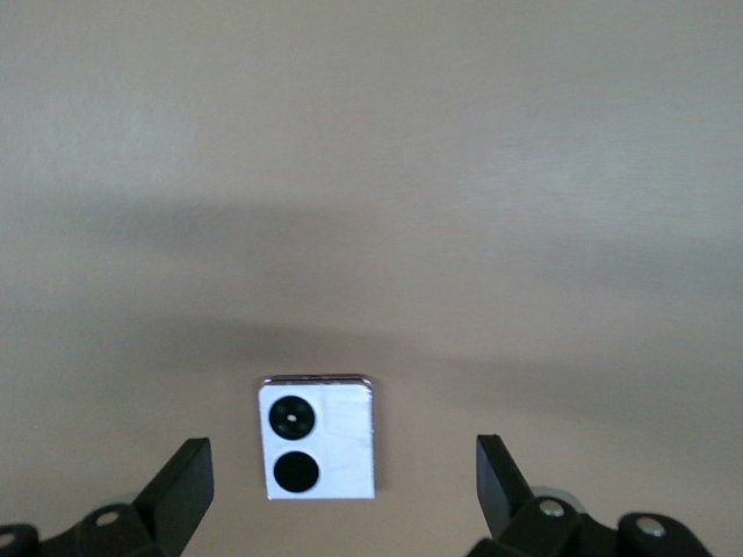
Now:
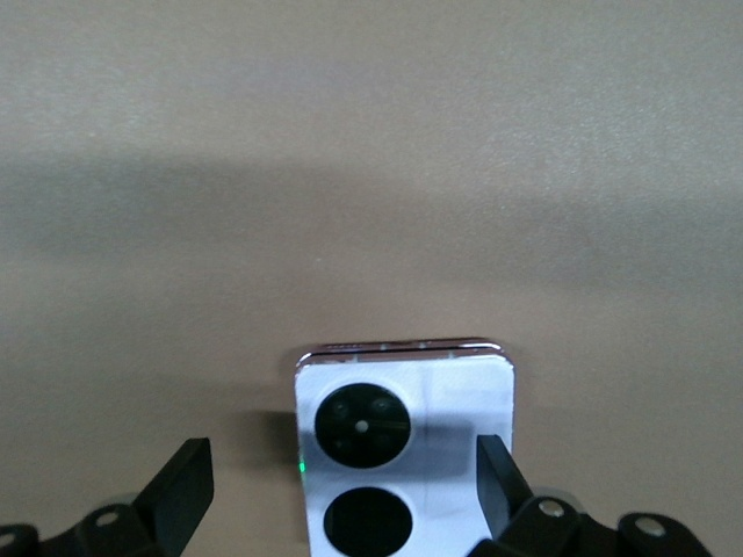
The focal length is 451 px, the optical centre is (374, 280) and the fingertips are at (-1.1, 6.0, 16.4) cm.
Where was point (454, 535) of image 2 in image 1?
[343, 481]
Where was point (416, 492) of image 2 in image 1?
[321, 455]
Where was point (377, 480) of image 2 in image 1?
[301, 448]
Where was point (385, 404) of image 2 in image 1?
[303, 407]
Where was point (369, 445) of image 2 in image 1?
[296, 428]
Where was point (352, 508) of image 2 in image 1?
[288, 462]
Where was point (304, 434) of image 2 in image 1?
[263, 421]
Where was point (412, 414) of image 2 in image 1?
[317, 413]
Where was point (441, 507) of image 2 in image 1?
[335, 464]
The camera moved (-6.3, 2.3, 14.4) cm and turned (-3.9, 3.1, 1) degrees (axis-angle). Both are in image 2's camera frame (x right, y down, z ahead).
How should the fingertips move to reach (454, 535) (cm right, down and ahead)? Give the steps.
Same point in image 1: (343, 481)
Lens distortion: small
With the camera's turn undone = (343, 481) rotated by (3.9, -3.1, -1) degrees = (323, 447)
Parallax in x = 323 − 454 = -131 px
Pixels from centre = 323 − 374 = -51 px
Depth = (focal length × move right − pixels from centre × move ahead) / parallax = (451 × (-6.3) − (-51) × 14.4) / (-131) = (-2841.3 − (-734.4)) / (-131) = -2106.9 / (-131) = 16.1 cm
Right of the camera = (x − centre x) × depth / focal length = (454 − 374) × 16.1 / 451 = 2.9 cm
Down from the camera = (y − centre y) × depth / focal length = (535 − 280) × 16.1 / 451 = 9.1 cm
Offset = (right, down, depth) − fingertips = (2.9, 9.1, 16.1) − (-1.1, 6.0, 16.4) = (4.0, 3.1, -0.3) cm
Between the fingers? no
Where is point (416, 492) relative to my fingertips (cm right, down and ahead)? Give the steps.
Same point in image 1: (321, 455)
Lens distortion: small
With the camera's turn undone = (321, 455) rotated by (3.9, -3.1, -1) degrees = (300, 423)
Parallax in x = 300 − 416 = -116 px
Pixels from centre = 300 − 374 = -74 px
Depth = (focal length × move right − pixels from centre × move ahead) / parallax = (451 × (-6.3) − (-74) × 14.4) / (-116) = (-2841.3 − (-1065.6)) / (-116) = -1775.7 / (-116) = 15.3 cm
Right of the camera = (x − centre x) × depth / focal length = (416 − 374) × 15.3 / 451 = 1.4 cm
Down from the camera = (y − centre y) × depth / focal length = (492 − 280) × 15.3 / 451 = 7.2 cm
Offset = (right, down, depth) − fingertips = (1.4, 7.2, 15.3) − (-1.1, 6.0, 16.4) = (2.5, 1.2, -1.1) cm
Between the fingers? maybe
